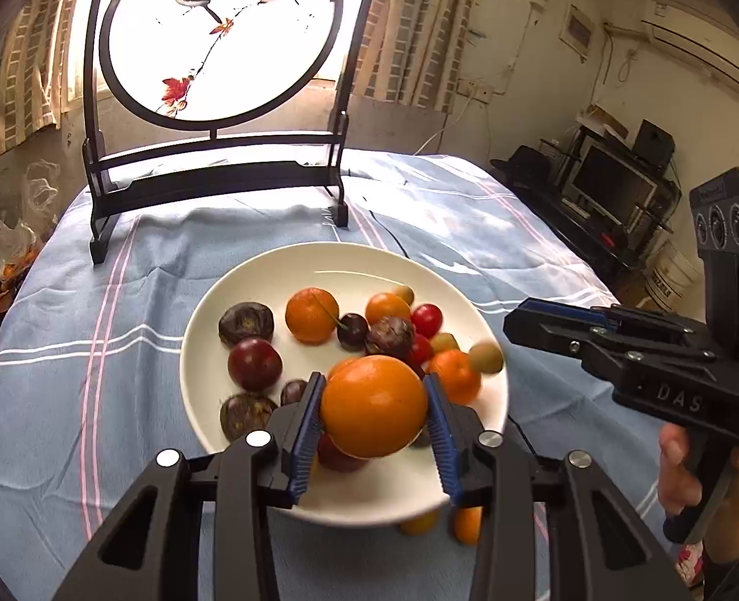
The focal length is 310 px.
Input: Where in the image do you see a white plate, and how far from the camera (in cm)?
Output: (237, 297), 24.9 cm
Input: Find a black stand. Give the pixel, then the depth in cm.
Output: (217, 177), 35.2 cm
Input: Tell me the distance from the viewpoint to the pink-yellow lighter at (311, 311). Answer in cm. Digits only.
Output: Not visible
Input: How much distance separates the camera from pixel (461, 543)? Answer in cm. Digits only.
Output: 15.6
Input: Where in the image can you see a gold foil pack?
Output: Not in view
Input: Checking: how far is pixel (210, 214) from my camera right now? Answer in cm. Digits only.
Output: 36.3
